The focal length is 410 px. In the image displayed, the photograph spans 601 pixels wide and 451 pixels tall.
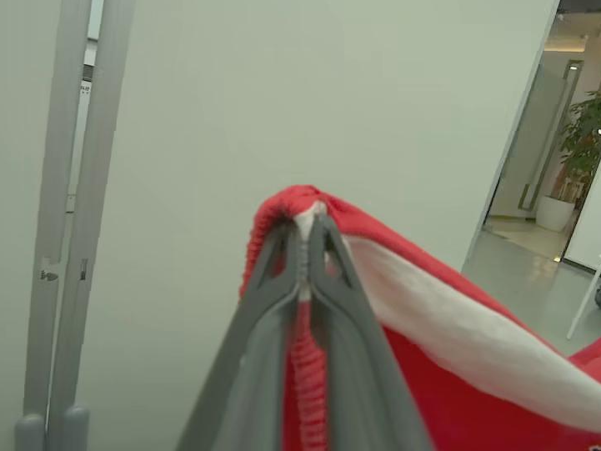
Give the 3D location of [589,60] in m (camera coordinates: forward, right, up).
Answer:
(4.116, 2.996, 1.710)

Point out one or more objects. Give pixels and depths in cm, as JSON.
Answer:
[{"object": "grey post", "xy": [62, 166], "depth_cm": 52.7}]

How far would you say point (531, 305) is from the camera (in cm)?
289.3

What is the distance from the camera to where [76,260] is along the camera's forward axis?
58.0cm

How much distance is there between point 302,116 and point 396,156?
0.265m

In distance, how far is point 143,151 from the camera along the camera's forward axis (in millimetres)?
577

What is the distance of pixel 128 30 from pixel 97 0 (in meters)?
0.048

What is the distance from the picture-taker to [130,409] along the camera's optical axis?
722mm

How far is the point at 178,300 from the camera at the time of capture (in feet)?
2.283

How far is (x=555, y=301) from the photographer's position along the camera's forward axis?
305.7 centimetres

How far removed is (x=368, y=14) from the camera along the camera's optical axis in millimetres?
708

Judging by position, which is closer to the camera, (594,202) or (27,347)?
(27,347)

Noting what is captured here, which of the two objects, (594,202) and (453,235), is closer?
(453,235)

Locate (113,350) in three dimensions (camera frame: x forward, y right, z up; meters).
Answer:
(0.663, -0.304, -0.203)

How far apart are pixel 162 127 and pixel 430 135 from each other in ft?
1.956

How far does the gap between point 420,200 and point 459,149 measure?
0.165 metres

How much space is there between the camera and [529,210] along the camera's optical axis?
466.6cm

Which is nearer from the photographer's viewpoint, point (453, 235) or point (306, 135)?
point (306, 135)
